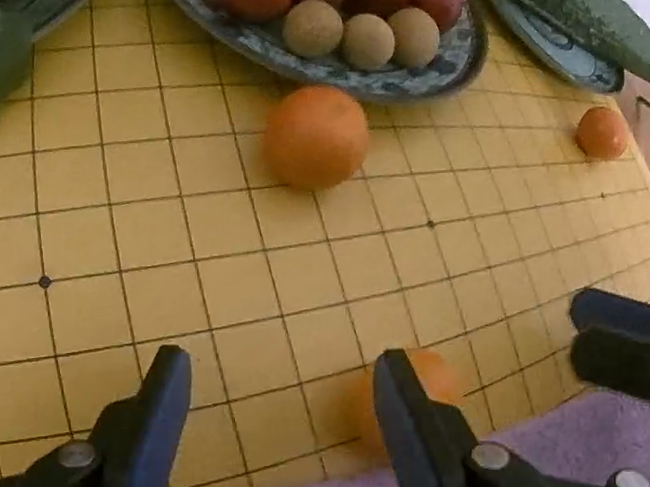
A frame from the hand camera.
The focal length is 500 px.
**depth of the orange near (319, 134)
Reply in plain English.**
Maybe 15.2cm.

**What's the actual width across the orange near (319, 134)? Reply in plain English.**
3.5cm wide.

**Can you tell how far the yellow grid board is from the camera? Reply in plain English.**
Approximately 15.5cm.

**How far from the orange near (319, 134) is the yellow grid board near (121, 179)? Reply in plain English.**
Roughly 6.5cm in a straight line.

